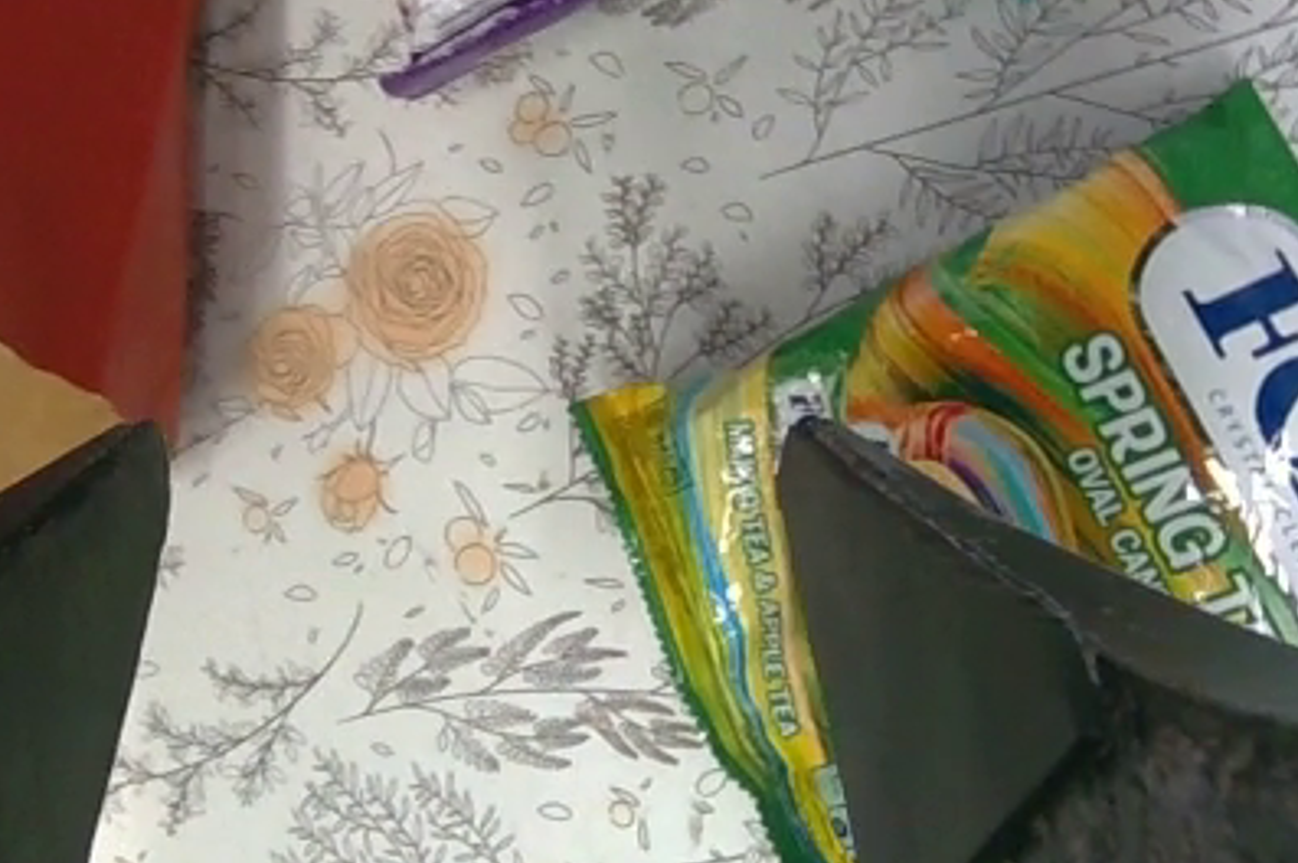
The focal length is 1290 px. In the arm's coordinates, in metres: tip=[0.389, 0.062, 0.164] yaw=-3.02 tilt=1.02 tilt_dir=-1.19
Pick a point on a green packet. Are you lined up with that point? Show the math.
Green packet: pixel (1155, 374)
Spot straight below the gripper: (723, 437)
Error right in the image ≈ 0.082 m
Error up in the image ≈ 0.012 m
Image right, in the arm's axes = (cos(yaw), sin(yaw)) = (cos(-3.02), sin(-3.02)) = (-0.993, -0.121)
Image up, in the arm's axes = (-sin(yaw), cos(yaw)) = (0.121, -0.993)
Move = error right * image right + error up * image up = 0.082 * (-0.993, -0.121) + 0.012 * (0.121, -0.993) = (-0.080, -0.022) m
Goal = tip + move = (0.389, 0.062) + (-0.080, -0.022) = (0.309, 0.040) m
Distance to move = sqrt((-0.080)^2 + (-0.022)^2) = 0.083 m
Lined up (within 0.02 m)? 0.083 >= 0.02, so no
